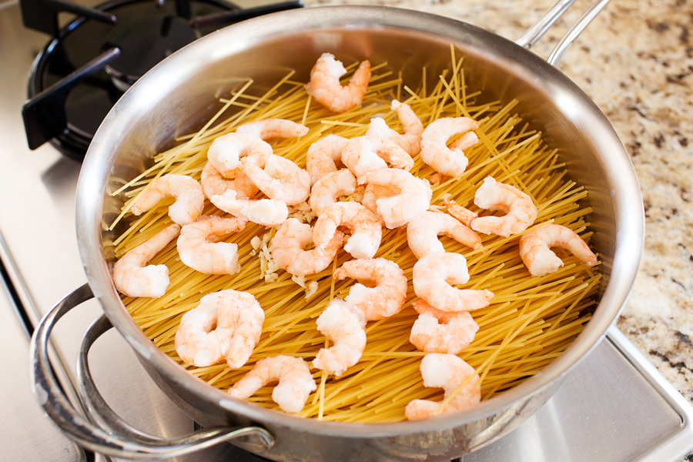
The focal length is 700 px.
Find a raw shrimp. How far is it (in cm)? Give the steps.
Location: (286, 378)
Edges: (234, 383), (314, 383)
Size in the image = 314 − 234 = 80 px
Physical size ≈ 4.0 cm
Depth = focal length × physical size ÷ size in the image = 700 × 4.0 ÷ 80 = 35.0 cm
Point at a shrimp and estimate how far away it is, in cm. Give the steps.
Location: (220, 329)
Edges: (178, 353), (261, 307)
Size in the image = √((261 − 178)² + (353 − 307)²) = 95 px
Physical size ≈ 4.9 cm
Depth = focal length × physical size ÷ size in the image = 700 × 4.9 ÷ 95 = 36.1 cm
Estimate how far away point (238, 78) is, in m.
0.48
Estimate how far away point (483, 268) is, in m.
0.41
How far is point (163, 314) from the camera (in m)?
0.39
